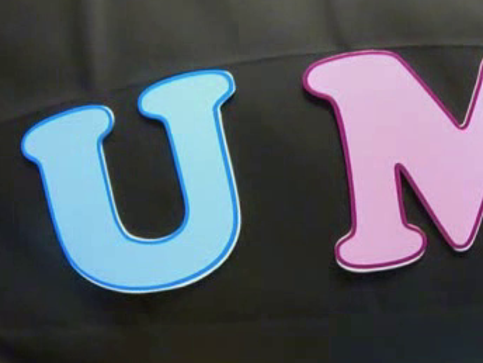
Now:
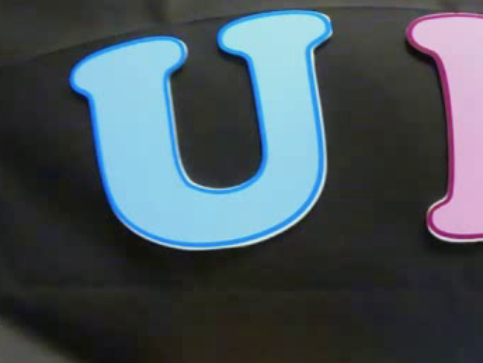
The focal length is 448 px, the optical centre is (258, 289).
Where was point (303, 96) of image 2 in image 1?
[215, 152]
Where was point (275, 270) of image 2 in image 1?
[212, 306]
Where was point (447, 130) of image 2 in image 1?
[346, 169]
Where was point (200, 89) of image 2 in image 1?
[128, 151]
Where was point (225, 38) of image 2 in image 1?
[144, 104]
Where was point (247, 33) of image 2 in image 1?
[162, 97]
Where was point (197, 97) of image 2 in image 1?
[126, 158]
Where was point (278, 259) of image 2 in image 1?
[212, 296]
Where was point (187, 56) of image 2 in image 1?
[114, 122]
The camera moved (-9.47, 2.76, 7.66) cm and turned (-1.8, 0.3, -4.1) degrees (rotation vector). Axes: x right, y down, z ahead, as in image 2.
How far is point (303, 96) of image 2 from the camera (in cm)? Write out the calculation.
Same point in image 1: (215, 152)
Lens distortion: too large to triangulate
Depth by eye ≈ 46.4 cm
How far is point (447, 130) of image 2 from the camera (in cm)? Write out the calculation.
Same point in image 1: (346, 169)
Lens distortion: too large to triangulate
Depth by eye ≈ 45.0 cm
